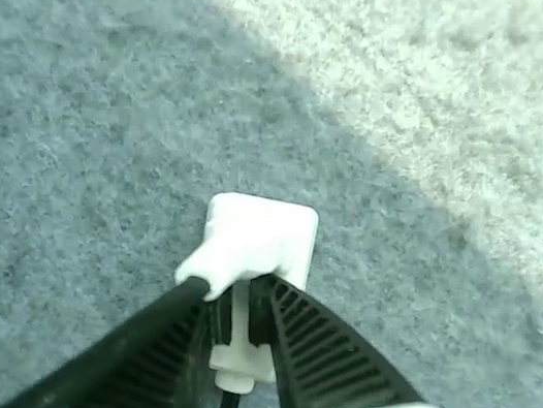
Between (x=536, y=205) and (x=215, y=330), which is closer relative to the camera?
(x=215, y=330)

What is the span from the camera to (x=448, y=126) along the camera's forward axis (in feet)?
0.467

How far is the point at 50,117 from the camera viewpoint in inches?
5.57

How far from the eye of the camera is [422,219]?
14.5 centimetres

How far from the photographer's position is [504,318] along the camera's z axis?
0.148m

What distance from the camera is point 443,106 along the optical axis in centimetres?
14.2

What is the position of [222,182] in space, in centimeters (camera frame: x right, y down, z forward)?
(-1.5, -0.7, 14.4)

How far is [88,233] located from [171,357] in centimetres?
6.9

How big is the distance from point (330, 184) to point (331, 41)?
0.043 m

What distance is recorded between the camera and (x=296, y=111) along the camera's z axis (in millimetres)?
142

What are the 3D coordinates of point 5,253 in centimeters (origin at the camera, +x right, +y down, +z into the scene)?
(-8.3, 1.5, 14.5)

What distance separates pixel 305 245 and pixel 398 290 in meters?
0.038

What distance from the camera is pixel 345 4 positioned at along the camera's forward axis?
0.139m

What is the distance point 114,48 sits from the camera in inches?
5.49

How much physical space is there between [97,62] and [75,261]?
0.202 ft

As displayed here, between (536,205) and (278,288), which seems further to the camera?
(536,205)

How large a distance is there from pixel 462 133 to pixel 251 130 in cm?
6.5

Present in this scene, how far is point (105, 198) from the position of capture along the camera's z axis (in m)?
0.144

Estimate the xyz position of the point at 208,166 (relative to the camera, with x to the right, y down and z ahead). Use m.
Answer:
(-0.020, -0.011, 0.143)

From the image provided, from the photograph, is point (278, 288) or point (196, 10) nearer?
point (278, 288)

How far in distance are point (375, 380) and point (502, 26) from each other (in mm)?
113
